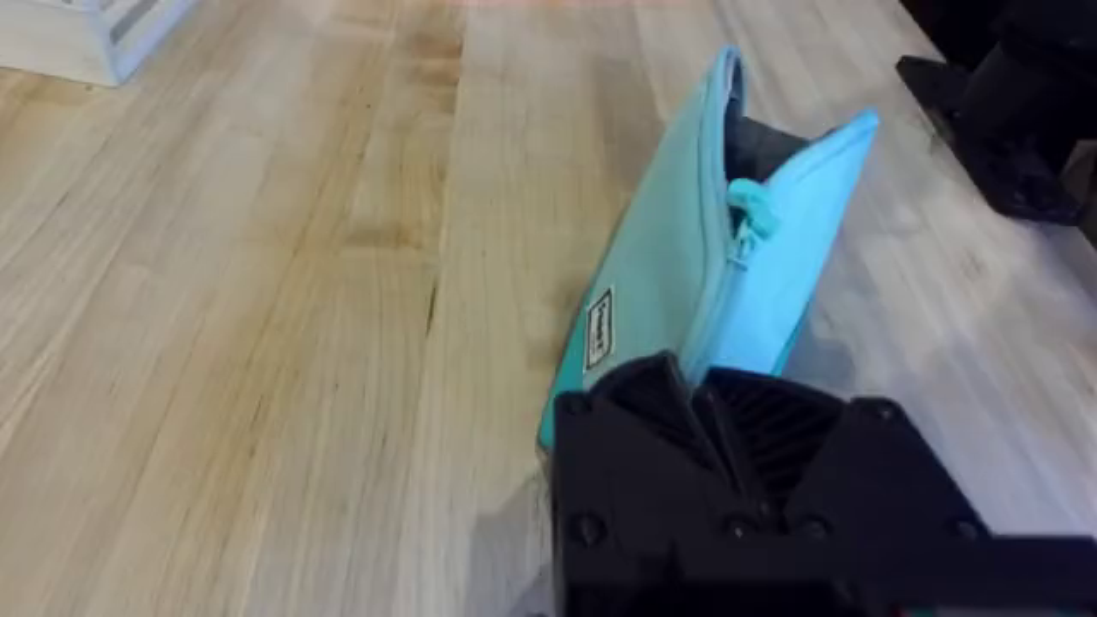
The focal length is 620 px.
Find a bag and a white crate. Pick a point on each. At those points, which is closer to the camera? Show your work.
Bag: pixel (698, 293), depth ≈ 21.1 cm
White crate: pixel (81, 40), depth ≈ 32.3 cm
Comparison: 21.1 < 32.3
Closer to the camera: bag
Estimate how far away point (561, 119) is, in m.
0.408
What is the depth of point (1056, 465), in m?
0.307
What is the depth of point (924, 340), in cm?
34.5
